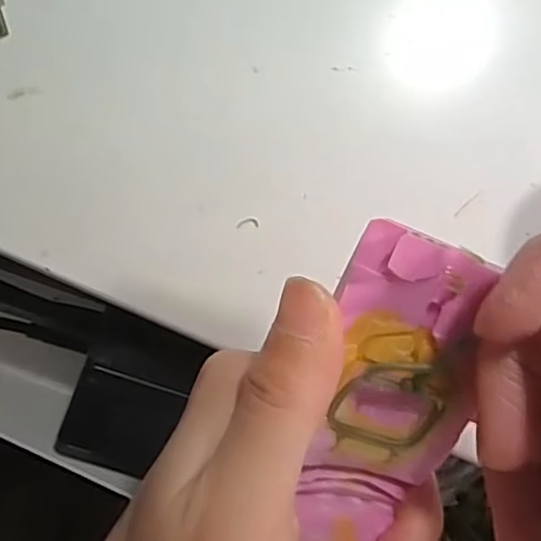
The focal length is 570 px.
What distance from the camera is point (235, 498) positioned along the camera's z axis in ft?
0.422

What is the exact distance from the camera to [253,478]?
129mm

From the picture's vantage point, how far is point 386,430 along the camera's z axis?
0.152m

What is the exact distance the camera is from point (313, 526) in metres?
0.163

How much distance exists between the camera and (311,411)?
13.1 centimetres

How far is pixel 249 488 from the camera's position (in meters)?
0.129

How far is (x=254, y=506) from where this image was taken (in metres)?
0.128

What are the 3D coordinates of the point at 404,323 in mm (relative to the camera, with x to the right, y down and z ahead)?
(31, 11, 138)

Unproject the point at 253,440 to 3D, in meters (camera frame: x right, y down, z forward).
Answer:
(-0.004, 0.034, 0.130)

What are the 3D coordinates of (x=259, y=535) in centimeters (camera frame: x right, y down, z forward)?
(-0.2, 5.1, 12.7)

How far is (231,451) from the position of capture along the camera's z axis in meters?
0.132

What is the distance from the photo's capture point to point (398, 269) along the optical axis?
0.431 feet
